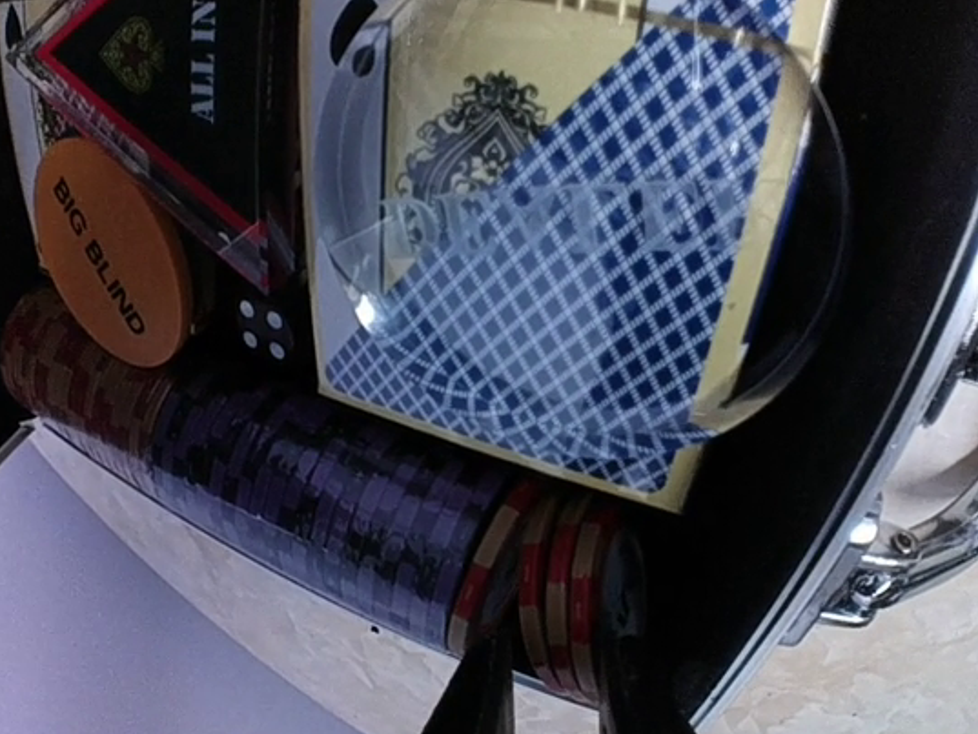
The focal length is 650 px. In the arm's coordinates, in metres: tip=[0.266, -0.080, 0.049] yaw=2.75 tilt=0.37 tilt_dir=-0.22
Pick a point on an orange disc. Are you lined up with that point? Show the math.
Orange disc: at (113, 250)
Spot straight below the gripper: (556, 659)
Error right in the image ≈ -0.088 m
Error up in the image ≈ 0.058 m
Image right, in the arm's axes = (cos(yaw), sin(yaw)) = (cos(2.75), sin(2.75)) = (-0.924, 0.382)
Image up, in the arm's axes = (-sin(yaw), cos(yaw)) = (-0.382, -0.924)
Move = error right × image right + error up × image up = -0.088 × (-0.924, 0.382) + 0.058 × (-0.382, -0.924) = (0.059, -0.087) m
New position = tip + move = (0.266, -0.080) + (0.059, -0.087) = (0.325, -0.167) m
Distance to move = √(0.059² + (-0.087)²) = 0.105 m
Lined up (within 0.02 m)? 0.105 ≥ 0.02, so no
